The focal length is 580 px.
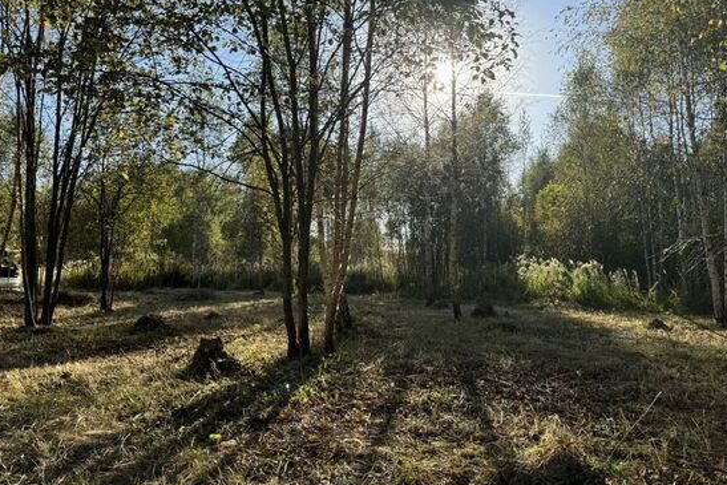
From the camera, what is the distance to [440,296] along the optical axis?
53.4 ft

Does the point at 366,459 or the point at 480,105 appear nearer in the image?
the point at 366,459

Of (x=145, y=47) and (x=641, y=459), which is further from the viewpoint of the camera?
(x=145, y=47)

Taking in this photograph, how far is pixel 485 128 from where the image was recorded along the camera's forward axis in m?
16.8

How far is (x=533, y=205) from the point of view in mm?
25374

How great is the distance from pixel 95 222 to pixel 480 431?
1215 centimetres

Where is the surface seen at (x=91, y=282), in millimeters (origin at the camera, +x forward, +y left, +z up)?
(20140, 9405, -1368)

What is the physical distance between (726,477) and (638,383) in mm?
2143

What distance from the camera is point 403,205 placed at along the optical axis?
18.2m

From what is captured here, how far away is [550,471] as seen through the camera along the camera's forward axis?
289 cm

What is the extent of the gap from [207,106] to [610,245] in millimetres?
17011

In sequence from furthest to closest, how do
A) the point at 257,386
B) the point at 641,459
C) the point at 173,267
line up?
the point at 173,267 > the point at 257,386 > the point at 641,459

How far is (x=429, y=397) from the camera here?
4.42 metres

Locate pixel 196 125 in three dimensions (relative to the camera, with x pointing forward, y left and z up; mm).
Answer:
(5498, 1592, 1114)

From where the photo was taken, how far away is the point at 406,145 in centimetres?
909

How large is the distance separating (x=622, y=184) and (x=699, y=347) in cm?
985

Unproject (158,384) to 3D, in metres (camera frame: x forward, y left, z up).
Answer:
(4.77, 1.67, -1.16)

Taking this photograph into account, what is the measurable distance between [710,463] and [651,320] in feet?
23.5

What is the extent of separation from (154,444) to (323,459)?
102 centimetres

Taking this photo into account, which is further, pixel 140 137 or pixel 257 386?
pixel 140 137

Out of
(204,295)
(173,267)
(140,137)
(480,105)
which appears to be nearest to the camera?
(140,137)

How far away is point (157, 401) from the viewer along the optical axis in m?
4.32

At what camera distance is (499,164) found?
2068 cm
